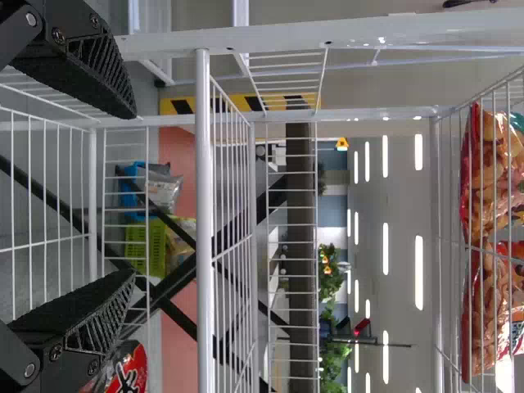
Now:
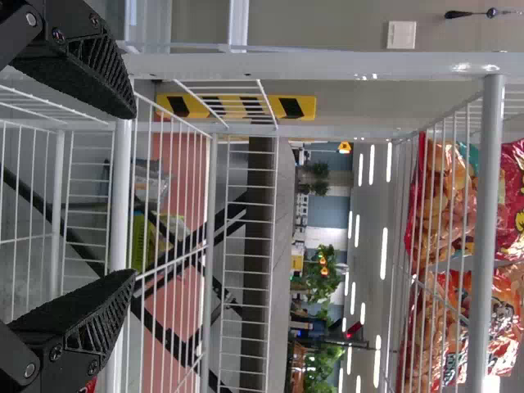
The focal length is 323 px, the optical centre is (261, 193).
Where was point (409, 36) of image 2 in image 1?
hidden
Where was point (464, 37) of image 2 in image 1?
hidden
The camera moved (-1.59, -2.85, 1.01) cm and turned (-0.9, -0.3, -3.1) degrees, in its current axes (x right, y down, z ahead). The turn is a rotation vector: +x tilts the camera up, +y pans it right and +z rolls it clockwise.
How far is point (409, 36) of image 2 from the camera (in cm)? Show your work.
Match in image 1: hidden, so can't triangulate
Estimated depth ≈ 139.5 cm
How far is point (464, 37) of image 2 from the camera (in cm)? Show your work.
Match in image 1: hidden, so can't triangulate
Estimated depth ≈ 137.4 cm
